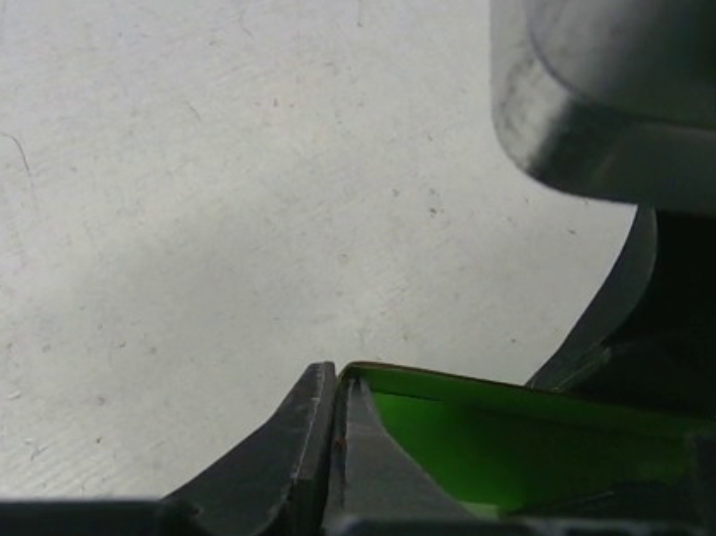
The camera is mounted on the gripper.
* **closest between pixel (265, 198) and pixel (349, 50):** pixel (265, 198)
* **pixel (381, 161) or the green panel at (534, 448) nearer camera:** the green panel at (534, 448)
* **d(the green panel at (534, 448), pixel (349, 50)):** 22.1 centimeters
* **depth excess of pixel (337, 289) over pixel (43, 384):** 4.9 centimeters
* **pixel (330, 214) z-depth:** 27.6 centimeters
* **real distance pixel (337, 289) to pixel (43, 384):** 10.9 centimeters
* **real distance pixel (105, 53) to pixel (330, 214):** 11.2 centimeters
